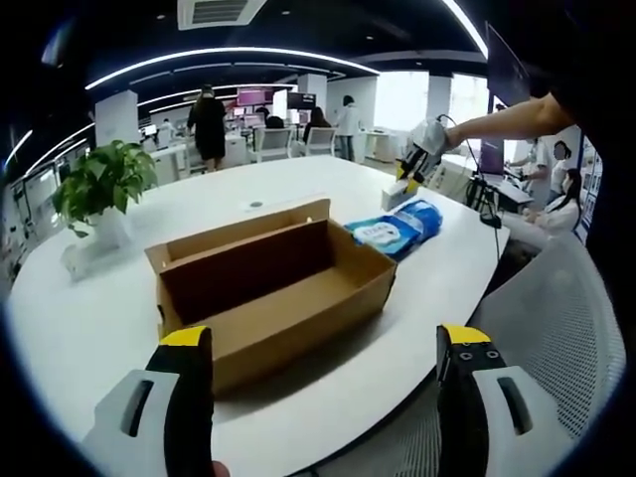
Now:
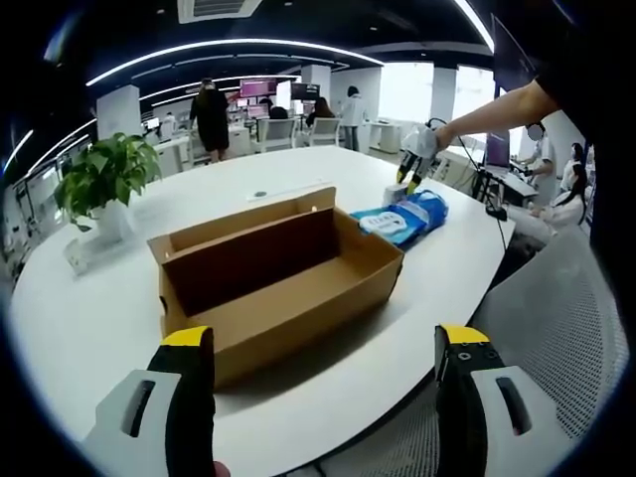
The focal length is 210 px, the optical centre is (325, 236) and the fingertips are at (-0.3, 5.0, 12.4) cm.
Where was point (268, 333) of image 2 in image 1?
[265, 342]
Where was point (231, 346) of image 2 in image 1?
[228, 354]
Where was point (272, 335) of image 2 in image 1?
[269, 343]
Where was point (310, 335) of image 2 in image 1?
[306, 344]
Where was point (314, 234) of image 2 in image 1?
[309, 245]
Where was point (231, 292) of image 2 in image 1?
[227, 302]
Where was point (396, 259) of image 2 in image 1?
[389, 270]
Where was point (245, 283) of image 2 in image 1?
[242, 293]
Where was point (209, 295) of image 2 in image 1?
[205, 305]
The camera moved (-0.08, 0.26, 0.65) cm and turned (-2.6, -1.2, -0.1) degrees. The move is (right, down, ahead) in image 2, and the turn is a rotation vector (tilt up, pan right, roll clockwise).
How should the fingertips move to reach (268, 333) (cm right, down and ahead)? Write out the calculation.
Match in image 1: (265, 342)
Lens distortion: too large to triangulate
Depth by eye ≈ 16.6 cm
Right of the camera ≈ -5.0 cm
Down from the camera ≈ 8.6 cm
From the fingertips = (right, down, depth) − fingertips = (-5.0, 8.6, 16.6) − (-0.3, 5.0, 12.4) = (-4.7, 3.6, 4.2) cm
Between the fingers? no
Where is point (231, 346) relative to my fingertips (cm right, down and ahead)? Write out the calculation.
Match in image 1: (228, 354)
Lens distortion: too large to triangulate
Depth by eye ≈ 14.5 cm
Right of the camera ≈ -7.9 cm
Down from the camera ≈ 9.2 cm
From the fingertips = (right, down, depth) − fingertips = (-7.9, 9.2, 14.5) − (-0.3, 5.0, 12.4) = (-7.6, 4.2, 2.1) cm
Between the fingers? no
